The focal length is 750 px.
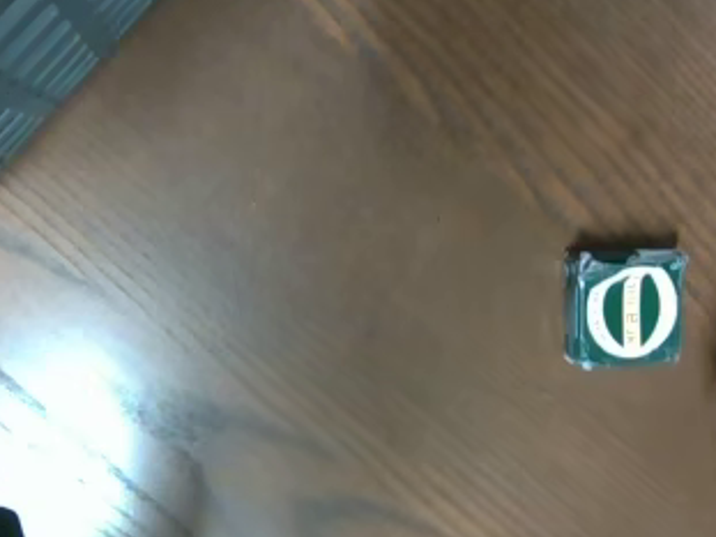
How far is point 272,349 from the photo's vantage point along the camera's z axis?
1.339 ft

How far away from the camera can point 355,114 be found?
0.41m

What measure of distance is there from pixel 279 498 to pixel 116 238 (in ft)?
0.55

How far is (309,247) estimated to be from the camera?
0.41 metres

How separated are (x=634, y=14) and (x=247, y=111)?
0.23 m

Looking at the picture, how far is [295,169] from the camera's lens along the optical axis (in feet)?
1.32

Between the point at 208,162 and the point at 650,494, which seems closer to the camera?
the point at 208,162

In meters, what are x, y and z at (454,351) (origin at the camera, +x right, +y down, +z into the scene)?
(0.055, 0.047, 0.425)

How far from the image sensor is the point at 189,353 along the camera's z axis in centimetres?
40.1

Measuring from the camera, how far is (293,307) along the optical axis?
0.41 m

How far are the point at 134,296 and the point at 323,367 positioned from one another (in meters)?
0.11

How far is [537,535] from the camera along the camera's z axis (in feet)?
1.45

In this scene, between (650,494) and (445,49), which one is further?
(650,494)

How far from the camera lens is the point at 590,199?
432 millimetres

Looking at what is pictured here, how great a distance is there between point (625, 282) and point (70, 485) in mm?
318

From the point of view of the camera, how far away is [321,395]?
0.41m

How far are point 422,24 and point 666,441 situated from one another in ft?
0.94

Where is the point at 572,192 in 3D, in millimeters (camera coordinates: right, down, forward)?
(124, -44, 429)

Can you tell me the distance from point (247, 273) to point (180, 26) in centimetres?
13.1

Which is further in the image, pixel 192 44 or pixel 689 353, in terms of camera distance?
pixel 689 353

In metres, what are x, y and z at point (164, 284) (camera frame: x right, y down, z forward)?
(-0.101, 0.009, 0.397)
